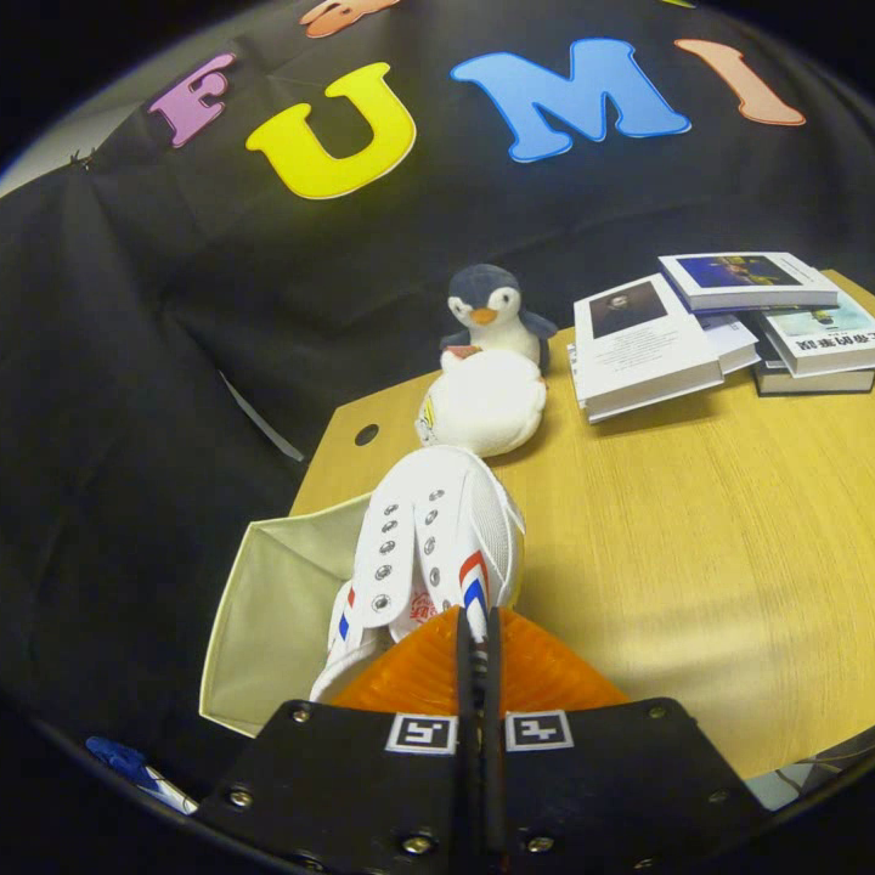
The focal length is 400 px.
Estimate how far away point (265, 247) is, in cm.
63.9
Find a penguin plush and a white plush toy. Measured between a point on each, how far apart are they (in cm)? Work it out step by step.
Penguin plush: at (508, 329), depth: about 54.1 cm
White plush toy: at (481, 408), depth: about 47.8 cm
Difference in the image plane: about 14.5 cm
Depth difference = 54.1 - 47.8 = 6.3 cm
Total distance = sqrt(difference in the image plane^2 + depth difference^2) = sqrt(14.5^2 + 6.3^2) = 15.8 cm
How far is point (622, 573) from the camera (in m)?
0.354
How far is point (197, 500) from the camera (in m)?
0.783
